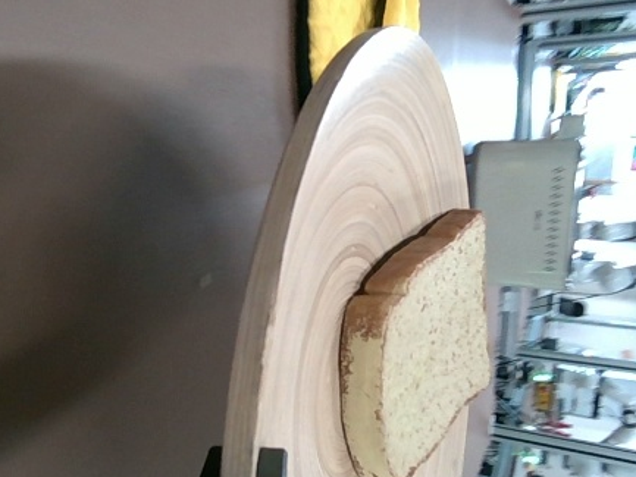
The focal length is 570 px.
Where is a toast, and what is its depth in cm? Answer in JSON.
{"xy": [416, 348], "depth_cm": 26.9}
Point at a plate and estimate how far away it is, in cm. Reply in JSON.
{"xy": [320, 225], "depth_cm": 20.0}
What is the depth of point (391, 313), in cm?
24.3
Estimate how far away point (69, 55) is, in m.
0.215
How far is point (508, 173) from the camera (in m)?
0.936
